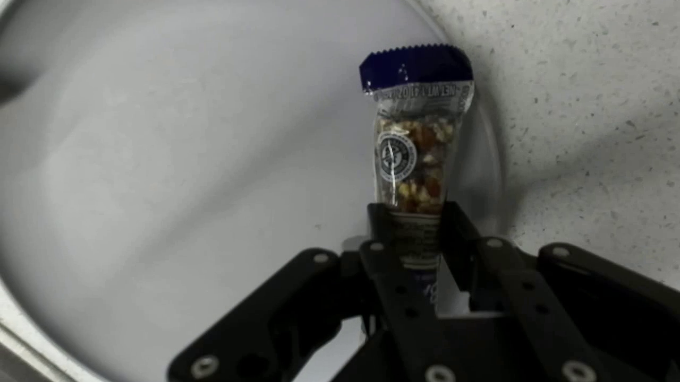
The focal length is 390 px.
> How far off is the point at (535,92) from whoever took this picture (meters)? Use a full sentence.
The camera sees the point at (535,92) at a depth of 0.187 meters.
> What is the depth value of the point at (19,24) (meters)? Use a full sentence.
The point at (19,24) sits 0.181 meters from the camera.
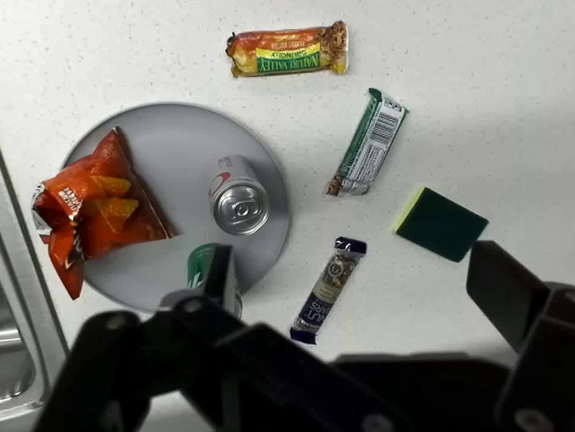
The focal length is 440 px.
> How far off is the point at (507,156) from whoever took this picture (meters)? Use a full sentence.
The camera sees the point at (507,156) at a depth of 0.570 meters.
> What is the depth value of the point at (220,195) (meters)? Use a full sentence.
The point at (220,195) sits 0.410 meters from the camera.
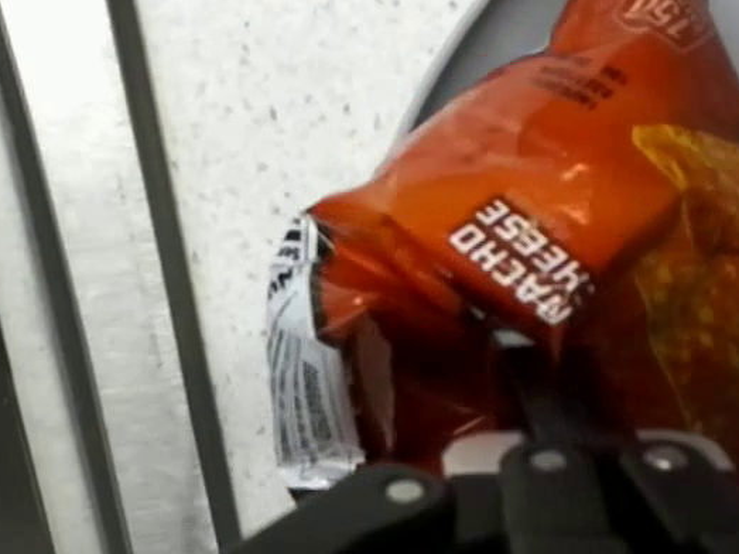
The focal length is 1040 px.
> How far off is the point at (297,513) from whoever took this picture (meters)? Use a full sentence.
The camera sees the point at (297,513) at a depth of 0.117 meters.
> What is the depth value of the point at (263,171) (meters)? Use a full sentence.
The point at (263,171) sits 0.244 meters from the camera.
